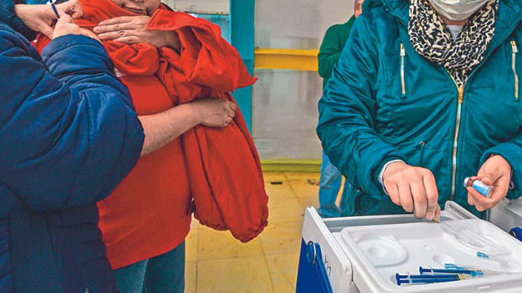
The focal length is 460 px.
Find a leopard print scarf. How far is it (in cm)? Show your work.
Pixel: (442, 39)
Opposite edges: (410, 13), (485, 54)
Size in the image = √((485 − 410)² + (54 − 13)²) = 85 px
Physical size ≈ 16.2 cm
Depth = focal length × physical size / size in the image = 460 × 16.2 / 85 = 87.7 cm
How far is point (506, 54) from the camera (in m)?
0.889
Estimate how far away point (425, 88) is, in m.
0.883
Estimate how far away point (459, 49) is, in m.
0.871
